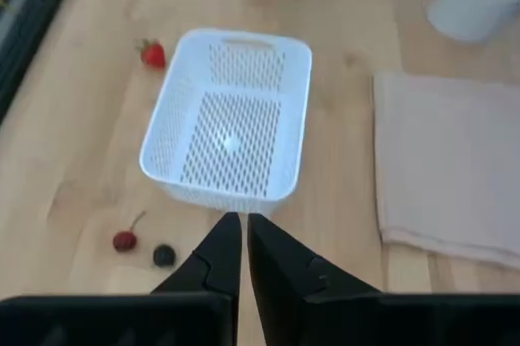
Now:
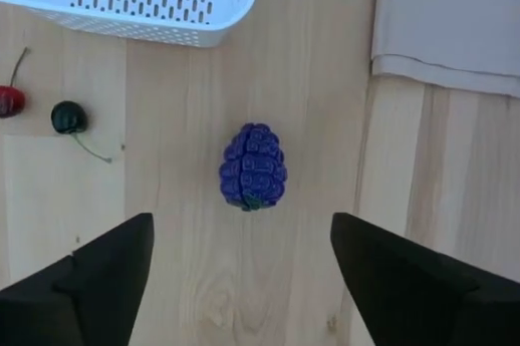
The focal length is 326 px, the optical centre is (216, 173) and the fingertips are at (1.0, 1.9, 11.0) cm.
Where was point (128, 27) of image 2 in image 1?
[217, 198]
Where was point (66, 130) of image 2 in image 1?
[162, 264]
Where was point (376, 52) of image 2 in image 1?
[382, 227]
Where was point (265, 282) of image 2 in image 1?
out of view
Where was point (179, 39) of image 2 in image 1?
[247, 207]
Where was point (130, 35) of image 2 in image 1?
[215, 204]
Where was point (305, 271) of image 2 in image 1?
out of view
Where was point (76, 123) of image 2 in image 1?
[169, 261]
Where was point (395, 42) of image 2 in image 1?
[394, 218]
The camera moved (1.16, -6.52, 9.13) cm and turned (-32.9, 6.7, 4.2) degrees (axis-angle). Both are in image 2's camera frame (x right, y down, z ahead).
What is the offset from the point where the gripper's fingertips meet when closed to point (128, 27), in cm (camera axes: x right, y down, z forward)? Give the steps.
In image 1: (217, 198)
Lens distortion: small
Corrected for the turn = (217, 198) rotated by (32.9, -6.7, -4.2) degrees = (169, -3)
Shift in x = 169 - 128 = 41 px
Pixels from centre = 169 - 216 = -47 px
Depth = (focal length × move right - pixels from centre × move ahead) / shift = (326 × 1.16 - (-47) × 9.13) / 41 = (378.16 - (-429.11)) / 41 = 807.27 / 41 = 19.7 cm
Right of the camera = (x - centre x) × depth / focal length = (128 - 216) × 19.7 / 326 = -5.3 cm
Down from the camera = (y - centre y) × depth / focal length = (27 - 173) × 19.7 / 326 = -8.8 cm
From the fingertips = (right, down, depth) - fingertips = (-5.3, -8.8, 19.7) - (1.0, 1.9, 11.0) = (-6.3, -10.7, 8.7) cm
Between the fingers? no
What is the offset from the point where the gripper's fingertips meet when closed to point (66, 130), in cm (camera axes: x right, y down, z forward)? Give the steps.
In image 1: (162, 264)
Lens distortion: small
Corrected for the turn = (162, 264) rotated by (32.9, -6.7, -4.2) degrees = (120, 77)
Shift in x = 120 - 66 = 54 px
Pixels from centre = 120 - 216 = -96 px
Depth = (focal length × move right - pixels from centre × move ahead) / shift = (326 × 1.16 - (-96) × 9.13) / 54 = (378.16 - (-876.48)) / 54 = 1254.64 / 54 = 23.2 cm
Right of the camera = (x - centre x) × depth / focal length = (66 - 216) × 23.2 / 326 = -10.7 cm
Down from the camera = (y - centre y) × depth / focal length = (130 - 173) × 23.2 / 326 = -3.1 cm
From the fingertips = (right, down, depth) - fingertips = (-10.7, -3.1, 23.2) - (1.0, 1.9, 11.0) = (-11.7, -5.0, 12.2) cm
Between the fingers? no
